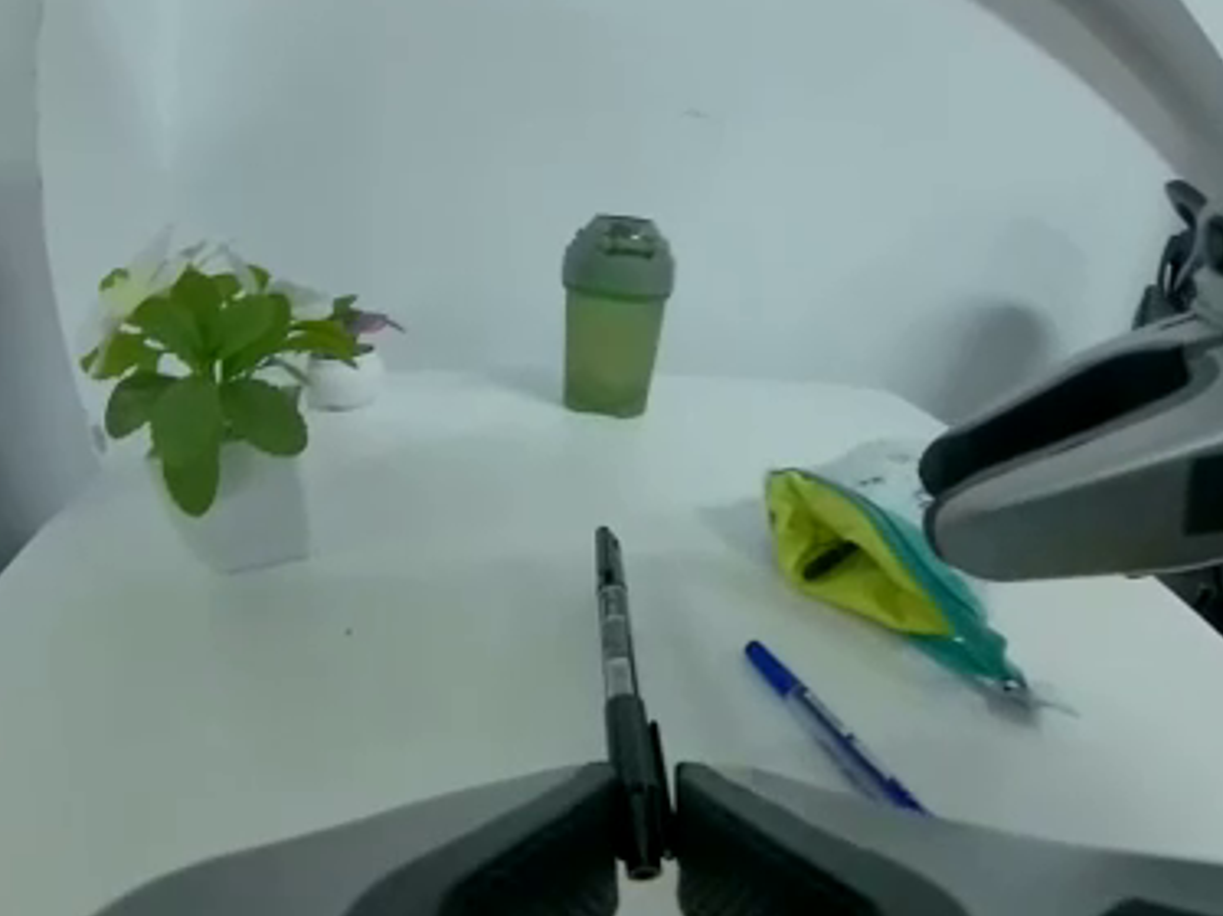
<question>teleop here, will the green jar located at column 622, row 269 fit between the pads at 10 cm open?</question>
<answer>yes</answer>
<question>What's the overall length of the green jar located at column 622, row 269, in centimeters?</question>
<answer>approx. 15.2 cm</answer>
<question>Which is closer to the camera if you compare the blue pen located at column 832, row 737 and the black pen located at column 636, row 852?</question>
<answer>the black pen</answer>
